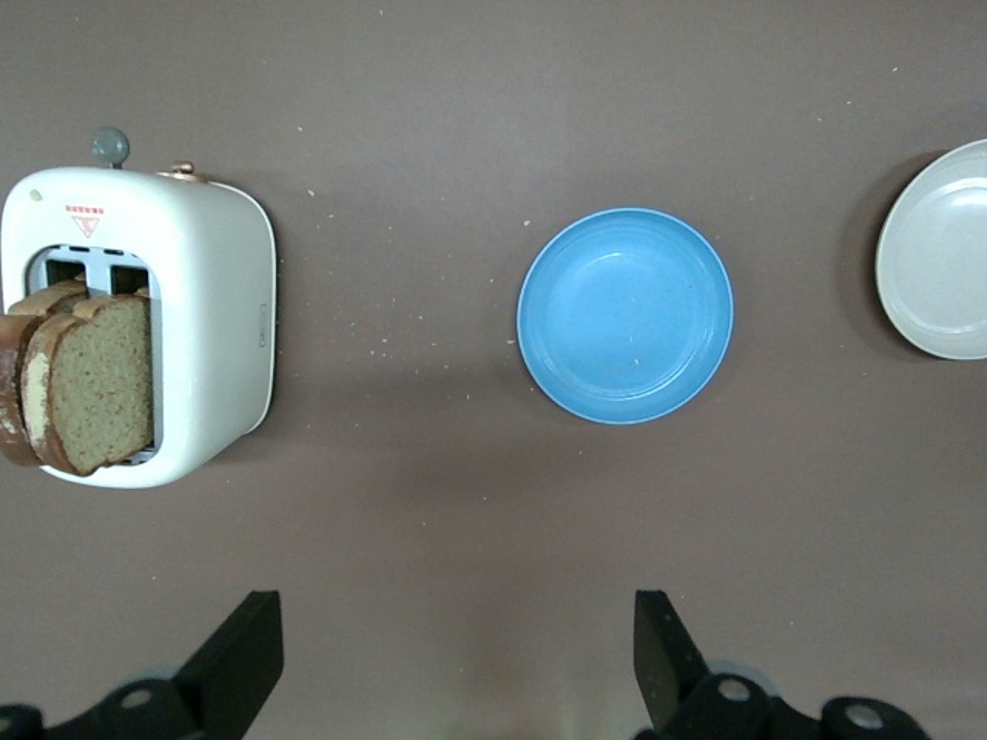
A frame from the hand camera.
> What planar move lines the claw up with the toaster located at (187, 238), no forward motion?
Left by 19.8 centimeters, then up by 13.4 centimeters.
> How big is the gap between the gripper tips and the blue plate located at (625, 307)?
43.6 centimeters.
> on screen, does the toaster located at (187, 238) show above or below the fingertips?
Above.
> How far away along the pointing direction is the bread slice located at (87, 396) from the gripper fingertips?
20.4 centimeters.
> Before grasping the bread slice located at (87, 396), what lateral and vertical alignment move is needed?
Left by 24.4 centimeters, then up by 3.2 centimeters.
